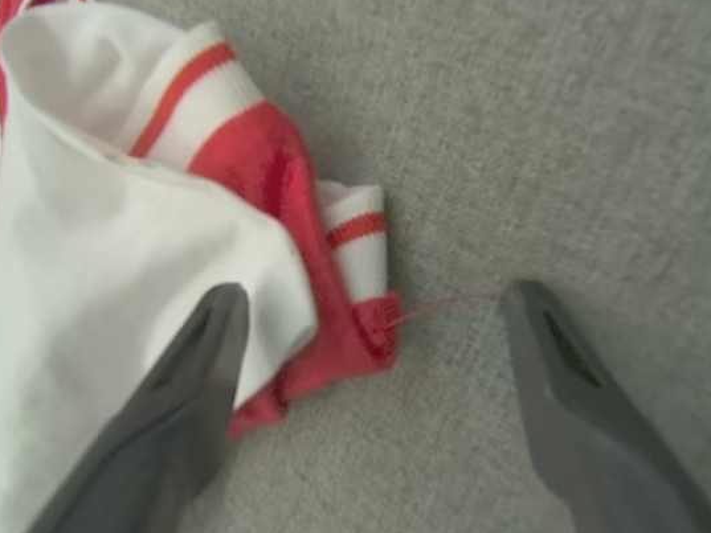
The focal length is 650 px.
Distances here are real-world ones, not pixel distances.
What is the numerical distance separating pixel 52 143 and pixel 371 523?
9.0 centimetres

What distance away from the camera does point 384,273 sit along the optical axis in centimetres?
10.9

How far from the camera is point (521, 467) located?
0.333 feet

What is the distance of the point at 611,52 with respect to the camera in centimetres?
7.9

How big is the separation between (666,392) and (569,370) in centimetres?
1.4

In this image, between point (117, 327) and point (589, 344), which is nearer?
point (589, 344)

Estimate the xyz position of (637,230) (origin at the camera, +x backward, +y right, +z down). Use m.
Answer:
(-0.082, 0.035, -0.005)

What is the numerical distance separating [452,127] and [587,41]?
0.023 meters

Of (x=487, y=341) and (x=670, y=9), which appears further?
(x=487, y=341)

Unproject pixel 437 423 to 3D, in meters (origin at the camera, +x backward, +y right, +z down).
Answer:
(-0.110, 0.014, 0.026)

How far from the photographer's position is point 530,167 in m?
0.089

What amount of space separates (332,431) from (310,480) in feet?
0.051

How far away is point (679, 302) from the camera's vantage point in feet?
0.265

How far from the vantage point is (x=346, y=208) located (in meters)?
0.109

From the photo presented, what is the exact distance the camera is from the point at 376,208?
0.358 ft

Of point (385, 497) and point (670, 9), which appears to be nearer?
point (670, 9)

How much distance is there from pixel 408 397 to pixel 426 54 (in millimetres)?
56

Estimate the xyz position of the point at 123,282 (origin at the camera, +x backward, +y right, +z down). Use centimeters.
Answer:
(-11.1, -4.0, 0.3)

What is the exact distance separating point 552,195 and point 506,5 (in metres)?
0.027

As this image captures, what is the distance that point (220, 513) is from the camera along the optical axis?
161mm

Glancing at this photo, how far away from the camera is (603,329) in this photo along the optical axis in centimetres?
8.8
